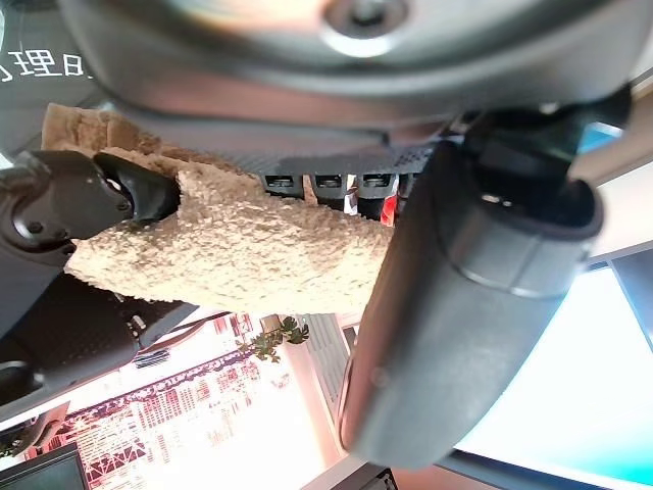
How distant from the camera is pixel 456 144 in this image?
61 mm

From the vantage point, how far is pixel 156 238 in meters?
0.10

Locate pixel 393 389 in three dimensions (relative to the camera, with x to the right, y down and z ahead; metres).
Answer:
(0.013, 0.032, 0.077)

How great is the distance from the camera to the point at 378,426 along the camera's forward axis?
0.09 meters

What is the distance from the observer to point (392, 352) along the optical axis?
0.240 ft

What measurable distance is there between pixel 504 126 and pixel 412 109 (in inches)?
0.66

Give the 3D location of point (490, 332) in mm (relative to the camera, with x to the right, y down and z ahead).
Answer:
(32, 15, 65)

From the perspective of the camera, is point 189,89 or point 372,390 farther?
point 372,390

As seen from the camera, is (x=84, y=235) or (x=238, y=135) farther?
(x=84, y=235)

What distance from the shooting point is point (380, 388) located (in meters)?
0.08

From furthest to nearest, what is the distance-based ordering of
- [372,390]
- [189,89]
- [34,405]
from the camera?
[34,405] > [372,390] > [189,89]

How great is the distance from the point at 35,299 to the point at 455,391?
0.13m

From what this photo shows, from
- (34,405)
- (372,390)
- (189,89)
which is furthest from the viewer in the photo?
(34,405)

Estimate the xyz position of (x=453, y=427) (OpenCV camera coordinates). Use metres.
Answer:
(0.030, 0.044, 0.081)

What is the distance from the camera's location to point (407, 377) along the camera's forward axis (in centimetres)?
7.4

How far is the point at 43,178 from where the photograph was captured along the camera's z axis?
0.275ft

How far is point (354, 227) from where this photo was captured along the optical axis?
0.366 ft

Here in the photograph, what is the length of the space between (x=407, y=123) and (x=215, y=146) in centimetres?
4.1

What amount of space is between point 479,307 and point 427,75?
0.143 ft

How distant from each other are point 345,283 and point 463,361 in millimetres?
54

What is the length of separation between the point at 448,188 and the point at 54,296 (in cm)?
13.5

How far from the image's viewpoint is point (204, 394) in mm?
2021

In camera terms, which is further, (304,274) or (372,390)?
(304,274)
